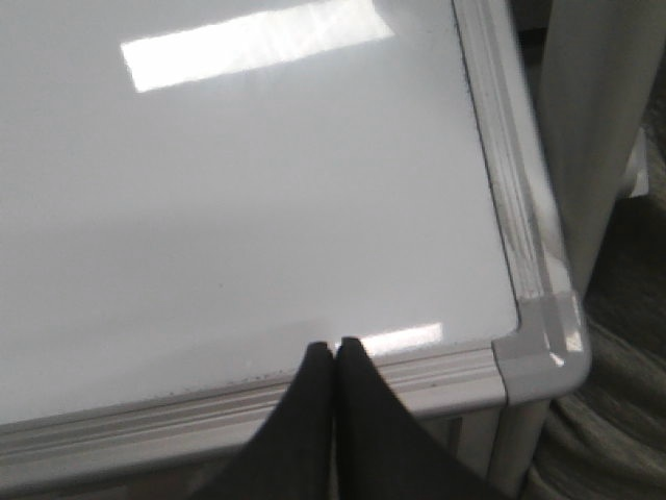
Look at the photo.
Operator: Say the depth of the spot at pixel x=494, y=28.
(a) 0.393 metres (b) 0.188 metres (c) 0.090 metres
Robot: b
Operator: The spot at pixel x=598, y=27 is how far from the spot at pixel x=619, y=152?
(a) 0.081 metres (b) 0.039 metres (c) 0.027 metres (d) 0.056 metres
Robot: b
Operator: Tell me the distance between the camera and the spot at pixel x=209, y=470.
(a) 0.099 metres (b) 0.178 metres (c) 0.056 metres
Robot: b
